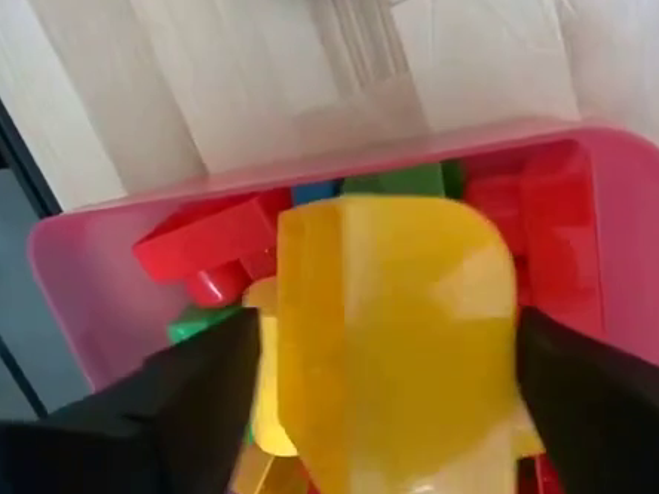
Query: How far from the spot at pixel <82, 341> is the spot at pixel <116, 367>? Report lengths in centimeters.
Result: 2.1 centimeters.
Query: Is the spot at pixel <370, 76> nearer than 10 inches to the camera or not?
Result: Yes.
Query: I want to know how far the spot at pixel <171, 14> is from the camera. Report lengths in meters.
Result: 0.183 meters.
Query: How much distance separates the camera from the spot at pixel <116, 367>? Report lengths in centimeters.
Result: 19.3 centimeters.
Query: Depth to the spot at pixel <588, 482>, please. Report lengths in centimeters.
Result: 7.8 centimeters.
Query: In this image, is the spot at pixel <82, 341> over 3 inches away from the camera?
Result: Yes.
